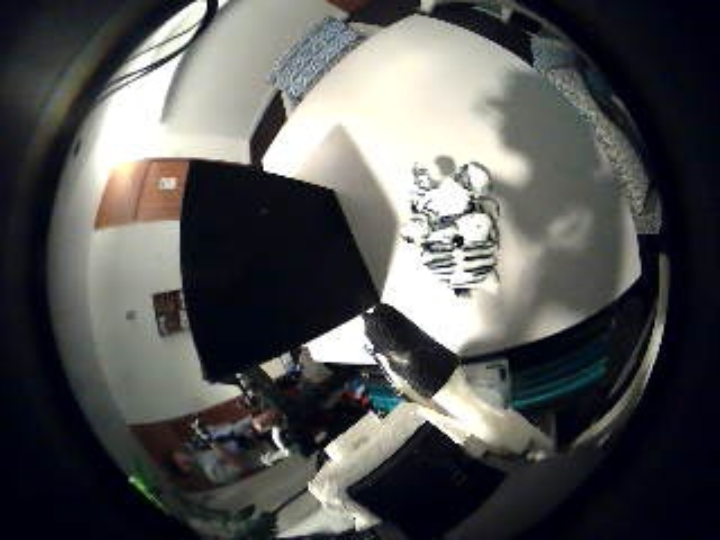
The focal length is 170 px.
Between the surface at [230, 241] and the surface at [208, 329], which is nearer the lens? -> the surface at [208, 329]
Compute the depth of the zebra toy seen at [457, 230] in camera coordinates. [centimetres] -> 15.7 centimeters
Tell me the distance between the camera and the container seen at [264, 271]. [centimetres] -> 18.0 centimeters
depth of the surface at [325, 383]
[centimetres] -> 80.2 centimeters
